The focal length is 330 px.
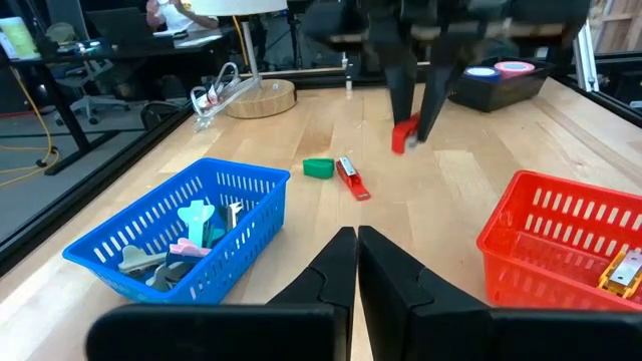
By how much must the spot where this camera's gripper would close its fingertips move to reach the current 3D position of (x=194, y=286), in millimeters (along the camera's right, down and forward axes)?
(-96, 49, 104)

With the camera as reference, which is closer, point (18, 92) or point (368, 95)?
point (368, 95)

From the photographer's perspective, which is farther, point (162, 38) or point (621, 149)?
point (162, 38)

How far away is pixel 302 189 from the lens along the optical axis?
0.389 m

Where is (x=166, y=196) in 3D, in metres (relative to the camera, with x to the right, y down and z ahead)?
(-0.150, 0.011, 0.306)

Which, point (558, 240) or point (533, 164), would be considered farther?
point (533, 164)

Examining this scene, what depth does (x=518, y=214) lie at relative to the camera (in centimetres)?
27.9

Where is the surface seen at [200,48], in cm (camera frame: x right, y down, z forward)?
(-74.0, -80.8, 192.7)

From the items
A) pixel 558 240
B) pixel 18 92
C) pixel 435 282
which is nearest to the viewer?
pixel 435 282

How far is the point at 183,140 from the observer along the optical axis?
0.541 m

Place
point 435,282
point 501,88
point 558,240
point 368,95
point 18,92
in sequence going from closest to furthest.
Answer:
1. point 435,282
2. point 558,240
3. point 501,88
4. point 368,95
5. point 18,92

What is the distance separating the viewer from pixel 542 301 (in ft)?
0.680

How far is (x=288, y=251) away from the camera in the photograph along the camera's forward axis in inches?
11.93

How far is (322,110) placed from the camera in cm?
60.6

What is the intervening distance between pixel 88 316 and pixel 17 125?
4.117m

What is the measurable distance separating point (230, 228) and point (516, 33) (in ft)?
0.897

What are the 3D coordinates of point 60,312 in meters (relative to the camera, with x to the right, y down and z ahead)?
(-0.215, 0.105, 0.263)

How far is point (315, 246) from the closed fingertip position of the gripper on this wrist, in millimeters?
200

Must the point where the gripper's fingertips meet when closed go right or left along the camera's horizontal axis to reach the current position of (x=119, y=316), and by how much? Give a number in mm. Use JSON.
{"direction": "left", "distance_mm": 32}

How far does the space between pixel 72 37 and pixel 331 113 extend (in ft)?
11.344

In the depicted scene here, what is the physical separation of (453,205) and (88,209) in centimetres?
42.3

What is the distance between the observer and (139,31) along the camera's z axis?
2.037 m

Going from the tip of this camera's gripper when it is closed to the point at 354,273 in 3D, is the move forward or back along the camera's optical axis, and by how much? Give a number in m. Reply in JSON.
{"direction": "back", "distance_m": 0.037}

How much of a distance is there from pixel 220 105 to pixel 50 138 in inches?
118.98

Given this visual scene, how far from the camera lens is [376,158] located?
0.436 meters

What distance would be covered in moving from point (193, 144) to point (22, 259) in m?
0.261

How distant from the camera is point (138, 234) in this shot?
28.3 cm
